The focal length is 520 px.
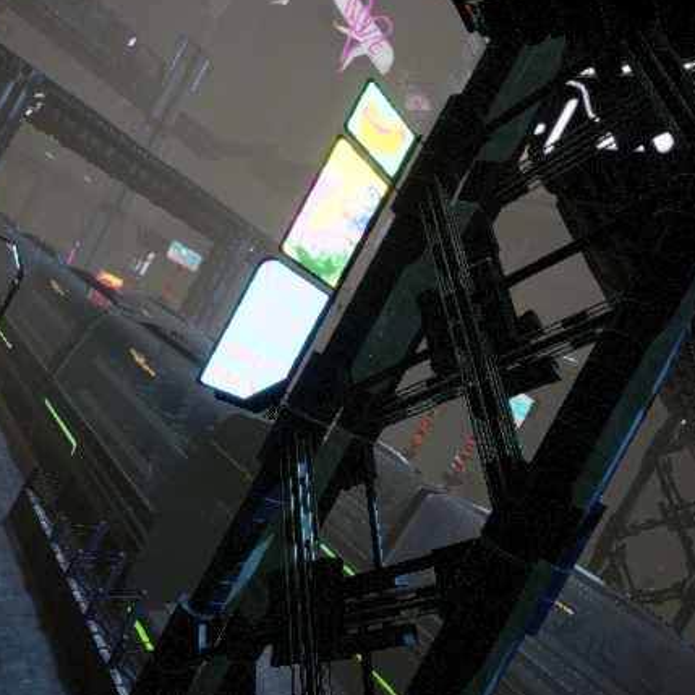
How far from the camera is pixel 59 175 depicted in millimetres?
71313

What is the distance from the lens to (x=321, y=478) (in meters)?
5.91

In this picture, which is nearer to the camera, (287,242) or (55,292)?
(287,242)

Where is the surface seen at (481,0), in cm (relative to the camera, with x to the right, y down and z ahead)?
(118, -299, 476)

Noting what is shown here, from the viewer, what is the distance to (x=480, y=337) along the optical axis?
4344 mm

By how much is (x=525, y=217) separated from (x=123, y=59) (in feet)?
126

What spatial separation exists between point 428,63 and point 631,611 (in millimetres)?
80697

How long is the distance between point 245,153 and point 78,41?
57.5 ft

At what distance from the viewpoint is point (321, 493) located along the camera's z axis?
19.2ft

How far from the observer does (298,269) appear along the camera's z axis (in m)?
38.0

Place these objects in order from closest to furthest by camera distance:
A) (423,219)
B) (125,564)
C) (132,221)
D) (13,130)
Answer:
1. (423,219)
2. (125,564)
3. (13,130)
4. (132,221)

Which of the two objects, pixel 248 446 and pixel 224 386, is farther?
pixel 248 446

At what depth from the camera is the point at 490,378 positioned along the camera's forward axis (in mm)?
4135

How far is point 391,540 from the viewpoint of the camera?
48.9 feet

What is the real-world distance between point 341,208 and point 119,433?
1042 centimetres

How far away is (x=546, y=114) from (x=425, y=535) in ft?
39.4

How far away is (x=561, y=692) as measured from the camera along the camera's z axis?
12.6m

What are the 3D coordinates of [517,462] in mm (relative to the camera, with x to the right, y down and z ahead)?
(1300, 885, 3837)

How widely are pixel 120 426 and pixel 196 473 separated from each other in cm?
491

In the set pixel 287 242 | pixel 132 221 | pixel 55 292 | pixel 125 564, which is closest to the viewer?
pixel 287 242

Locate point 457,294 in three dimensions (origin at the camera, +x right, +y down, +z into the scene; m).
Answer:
(0.99, -0.46, 4.68)

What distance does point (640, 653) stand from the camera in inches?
529

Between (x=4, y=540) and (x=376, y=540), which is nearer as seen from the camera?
(x=376, y=540)
